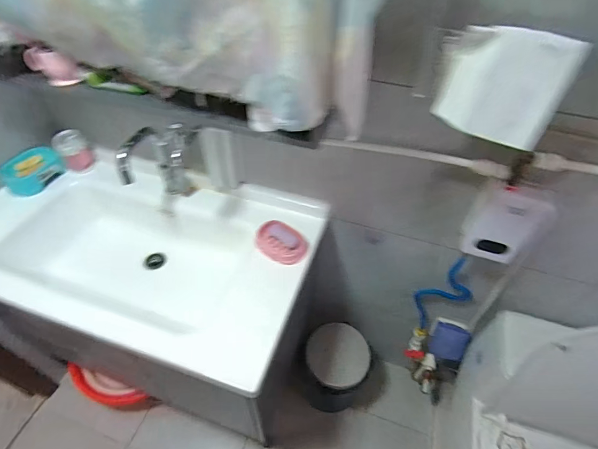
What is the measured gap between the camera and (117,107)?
3.343 ft

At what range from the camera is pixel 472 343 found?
1.081 m

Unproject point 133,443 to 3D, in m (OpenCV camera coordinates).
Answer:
(-0.596, 0.789, 1.229)

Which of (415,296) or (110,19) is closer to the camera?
(110,19)

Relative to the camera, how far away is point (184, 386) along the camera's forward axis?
4.051ft

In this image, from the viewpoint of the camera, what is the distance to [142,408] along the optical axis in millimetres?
1289

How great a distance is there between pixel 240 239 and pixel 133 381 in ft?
2.138

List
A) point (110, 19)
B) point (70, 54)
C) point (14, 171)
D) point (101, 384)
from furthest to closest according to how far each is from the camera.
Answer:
point (101, 384), point (14, 171), point (70, 54), point (110, 19)

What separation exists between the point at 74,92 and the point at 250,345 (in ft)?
2.938

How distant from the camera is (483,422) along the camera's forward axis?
3.085 feet

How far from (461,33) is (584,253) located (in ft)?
2.641

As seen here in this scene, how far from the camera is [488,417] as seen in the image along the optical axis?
956 mm

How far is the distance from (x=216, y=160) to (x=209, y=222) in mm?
198

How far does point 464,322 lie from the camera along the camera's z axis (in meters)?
1.101

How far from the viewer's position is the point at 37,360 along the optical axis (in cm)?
126.9

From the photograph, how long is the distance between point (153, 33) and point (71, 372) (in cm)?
127.5

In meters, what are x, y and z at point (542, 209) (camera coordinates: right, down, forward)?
(0.488, -0.030, 0.693)

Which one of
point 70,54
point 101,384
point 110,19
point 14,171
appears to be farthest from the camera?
point 101,384

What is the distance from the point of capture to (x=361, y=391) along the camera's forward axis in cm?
130.7

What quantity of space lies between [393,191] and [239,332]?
60.6cm

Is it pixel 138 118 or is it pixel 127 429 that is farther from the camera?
pixel 127 429

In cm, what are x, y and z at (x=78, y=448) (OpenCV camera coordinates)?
(-79.4, 80.8, 122.8)

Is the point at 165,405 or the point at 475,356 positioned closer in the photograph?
the point at 475,356
